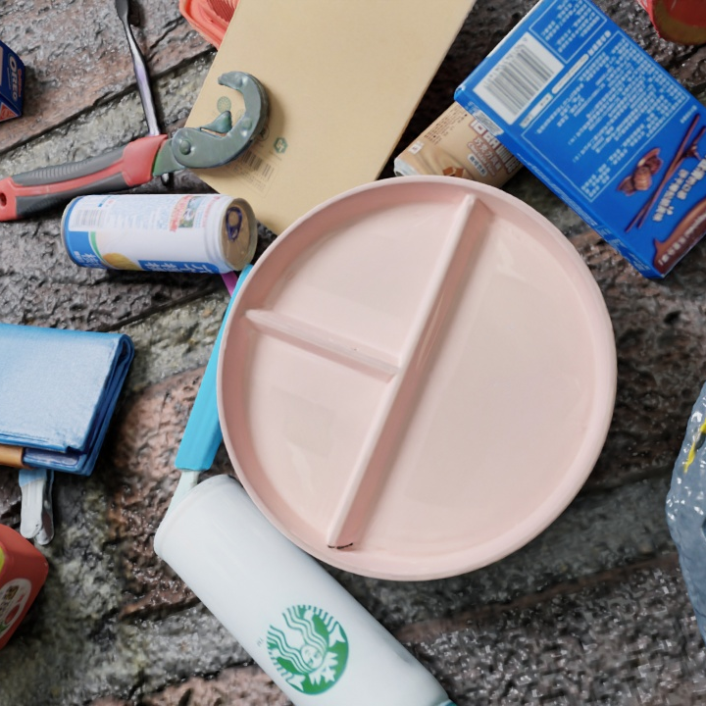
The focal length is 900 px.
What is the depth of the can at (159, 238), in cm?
63.2
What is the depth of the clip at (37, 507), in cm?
63.6
